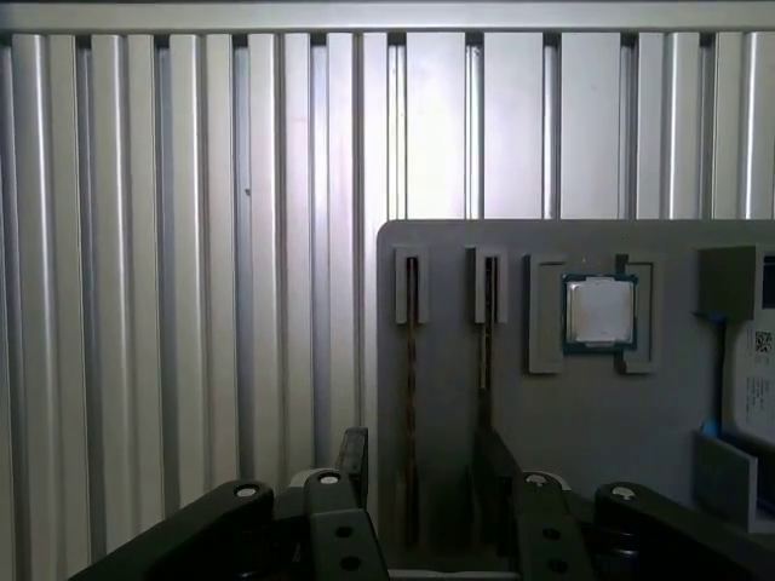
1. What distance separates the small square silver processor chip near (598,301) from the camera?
approximately 8.9 in
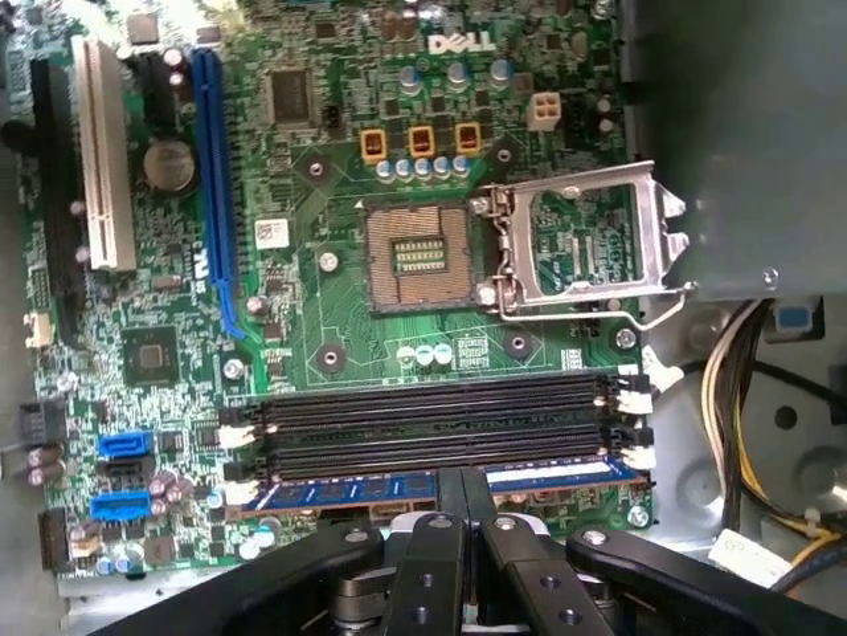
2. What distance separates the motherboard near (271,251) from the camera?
approximately 8.2 in
